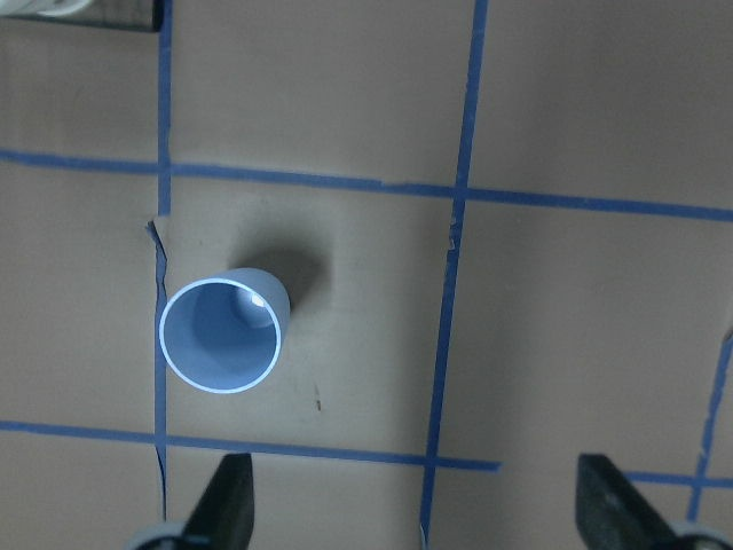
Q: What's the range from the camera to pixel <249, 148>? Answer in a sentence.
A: The z-distance from the camera to pixel <249, 148> is 422 mm.
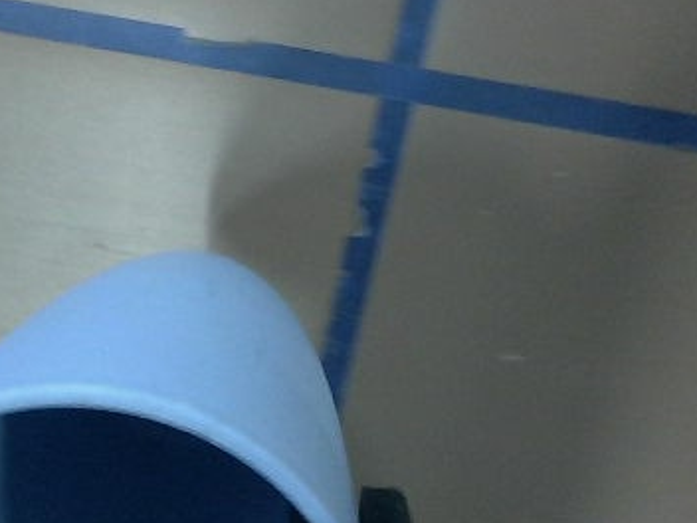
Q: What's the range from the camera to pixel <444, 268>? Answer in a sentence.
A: The z-distance from the camera to pixel <444, 268> is 277 mm.
